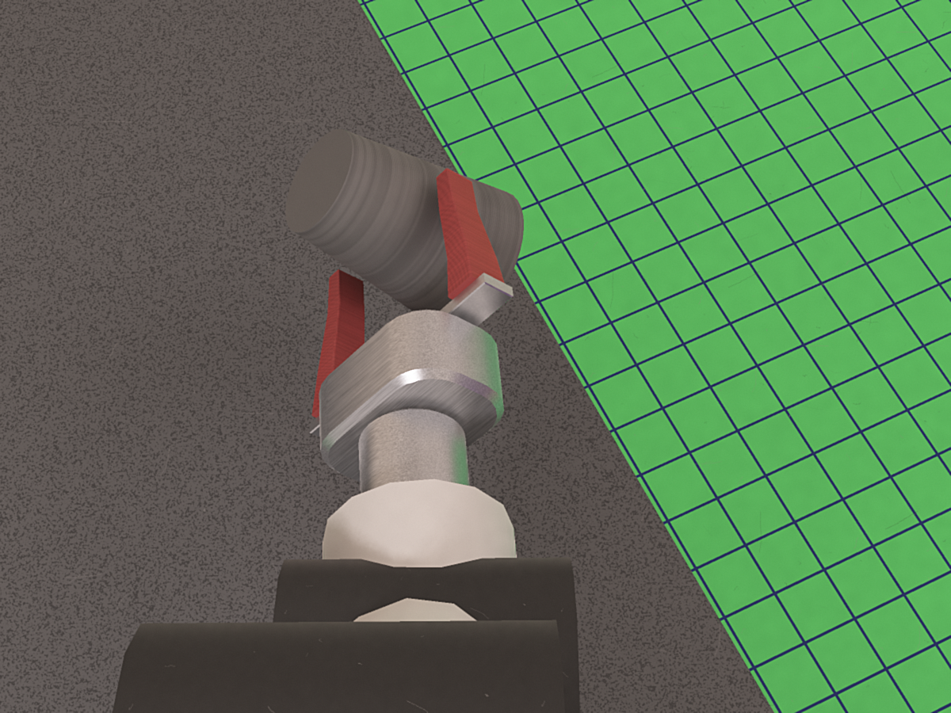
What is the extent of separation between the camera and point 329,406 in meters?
0.741

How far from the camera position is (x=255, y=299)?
936 mm

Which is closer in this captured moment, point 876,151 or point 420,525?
point 420,525

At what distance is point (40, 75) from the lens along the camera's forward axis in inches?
39.59

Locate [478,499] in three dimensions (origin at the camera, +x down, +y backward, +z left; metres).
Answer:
(0.055, -0.676, -0.001)

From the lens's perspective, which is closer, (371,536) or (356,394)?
(371,536)

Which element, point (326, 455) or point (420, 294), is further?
point (420, 294)

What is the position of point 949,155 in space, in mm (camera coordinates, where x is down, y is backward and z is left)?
(-201, -1770, -474)

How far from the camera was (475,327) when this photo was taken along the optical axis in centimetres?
73.4

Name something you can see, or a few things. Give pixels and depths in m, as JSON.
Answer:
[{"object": "cup", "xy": [390, 217], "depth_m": 0.779}]

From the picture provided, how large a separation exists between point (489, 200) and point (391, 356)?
0.124m

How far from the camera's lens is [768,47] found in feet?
6.020

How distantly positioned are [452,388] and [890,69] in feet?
4.043

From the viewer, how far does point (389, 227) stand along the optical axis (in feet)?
2.559

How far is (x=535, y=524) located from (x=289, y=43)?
32.9 cm

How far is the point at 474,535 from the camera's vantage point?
664 millimetres

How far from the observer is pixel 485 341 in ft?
2.406

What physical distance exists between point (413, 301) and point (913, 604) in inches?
34.40
